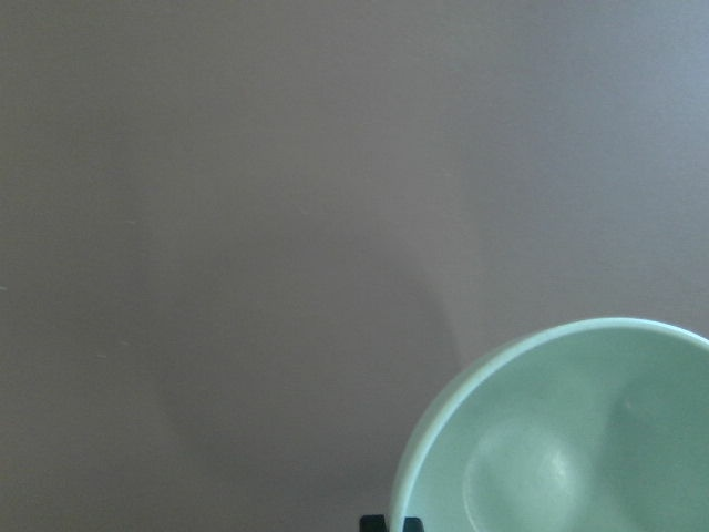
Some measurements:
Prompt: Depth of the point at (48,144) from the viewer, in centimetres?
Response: 23.1

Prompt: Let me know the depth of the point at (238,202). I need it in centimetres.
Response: 24.5

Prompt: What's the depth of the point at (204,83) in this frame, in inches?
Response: 9.6

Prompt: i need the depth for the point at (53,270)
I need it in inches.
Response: 9.0

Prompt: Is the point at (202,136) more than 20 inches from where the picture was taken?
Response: No.

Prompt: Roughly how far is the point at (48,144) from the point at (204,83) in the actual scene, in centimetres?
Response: 7.5

